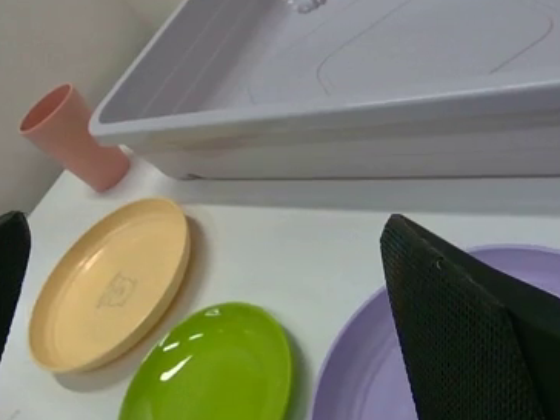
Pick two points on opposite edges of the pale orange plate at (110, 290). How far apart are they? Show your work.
True size ≈ 19.4 cm
Opposite edges: (41, 364), (181, 210)
Size in pixels = sqrt((181 - 41)^2 + (364 - 210)^2) = 208 px
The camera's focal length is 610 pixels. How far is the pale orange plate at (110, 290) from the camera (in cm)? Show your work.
Distance from the camera = focal length * true size / size in pixels = 610 * 19.4 / 208 = 56.9 cm
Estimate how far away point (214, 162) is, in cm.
58.0
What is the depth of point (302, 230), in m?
0.50
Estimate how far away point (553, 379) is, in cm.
7.0
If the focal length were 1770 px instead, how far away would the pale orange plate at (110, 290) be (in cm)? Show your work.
Distance from the camera = focal length * true size / size in pixels = 1770 * 19.4 / 208 = 165.1 cm
